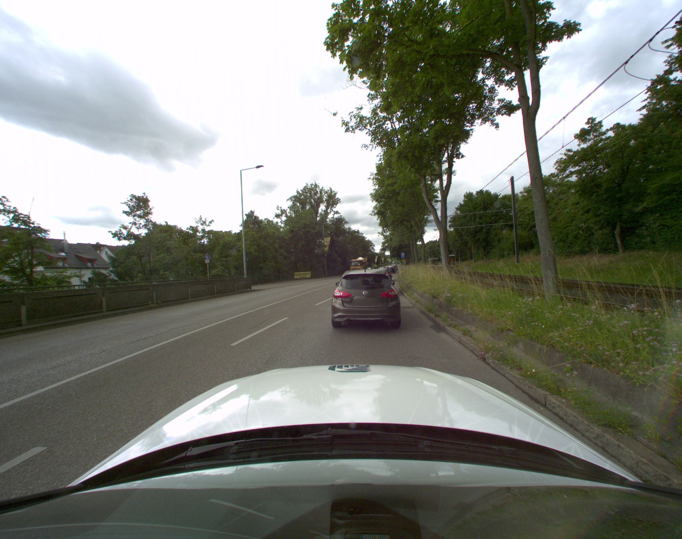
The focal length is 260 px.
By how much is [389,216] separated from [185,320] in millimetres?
20327

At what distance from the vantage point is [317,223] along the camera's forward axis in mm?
53396

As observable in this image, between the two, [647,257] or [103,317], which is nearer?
[103,317]

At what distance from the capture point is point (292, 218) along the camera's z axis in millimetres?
52613

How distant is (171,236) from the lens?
30.8 meters

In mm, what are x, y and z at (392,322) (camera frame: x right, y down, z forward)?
(1210, 1378, 6594)

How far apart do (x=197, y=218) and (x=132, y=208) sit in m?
10.2

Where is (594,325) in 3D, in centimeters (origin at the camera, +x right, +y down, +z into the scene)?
(310, 71, 318)

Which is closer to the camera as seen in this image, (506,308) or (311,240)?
(506,308)

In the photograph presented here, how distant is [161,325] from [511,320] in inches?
342

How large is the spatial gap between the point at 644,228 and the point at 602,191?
10.9 feet

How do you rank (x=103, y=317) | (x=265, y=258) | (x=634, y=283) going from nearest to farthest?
(x=103, y=317) → (x=634, y=283) → (x=265, y=258)

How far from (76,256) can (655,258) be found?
6986 centimetres

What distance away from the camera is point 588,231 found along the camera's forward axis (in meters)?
20.6

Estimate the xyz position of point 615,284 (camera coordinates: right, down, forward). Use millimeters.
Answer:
(14513, 892, 13708)

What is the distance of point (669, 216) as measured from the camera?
586 inches

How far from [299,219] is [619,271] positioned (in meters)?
49.1

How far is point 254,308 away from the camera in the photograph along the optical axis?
10.2 metres

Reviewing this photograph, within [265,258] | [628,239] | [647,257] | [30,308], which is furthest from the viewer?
[265,258]

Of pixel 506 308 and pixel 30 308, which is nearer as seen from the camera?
pixel 506 308

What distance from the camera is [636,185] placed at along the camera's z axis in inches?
642

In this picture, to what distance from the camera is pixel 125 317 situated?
9.05m

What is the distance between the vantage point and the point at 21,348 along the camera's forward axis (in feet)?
17.5
